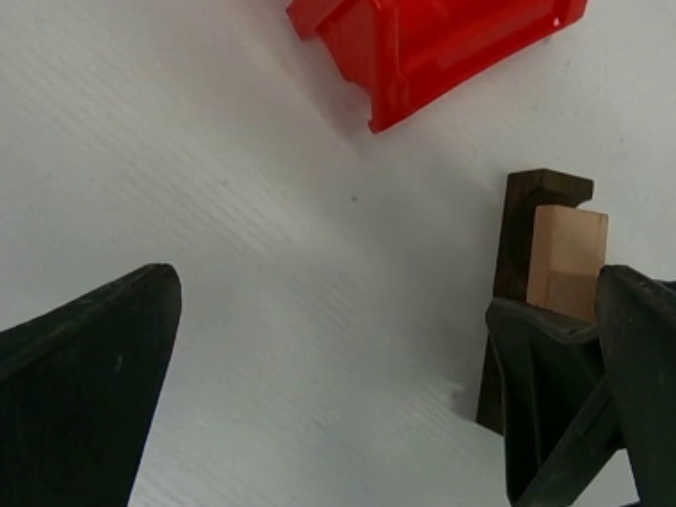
camera to the tower @ (x=559, y=265) distance pls Answer: about 291 millimetres
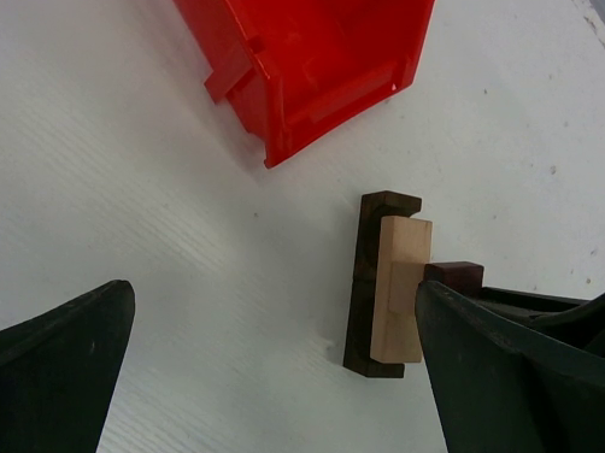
camera to the tower @ (x=391, y=287) distance pls Answer: about 289 millimetres
